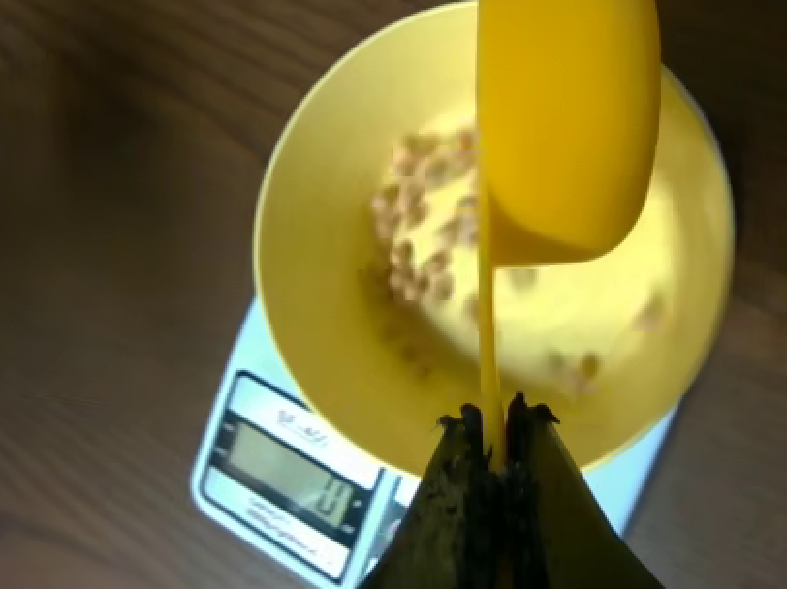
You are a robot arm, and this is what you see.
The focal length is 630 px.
In the gripper's forward direction, the gap from the tips to the white kitchen scale at 285,467 measures 4.0 inches.
For alignment with the pale yellow bowl at 303,229, the direction of travel is left.
The move that takes the tool tip to the bright yellow scoop at 568,92, in its own frame, is 0.6 inches to the right, 2.0 inches up and 1.1 inches forward.
From the hand's current position, the white kitchen scale at 285,467 is to the left.
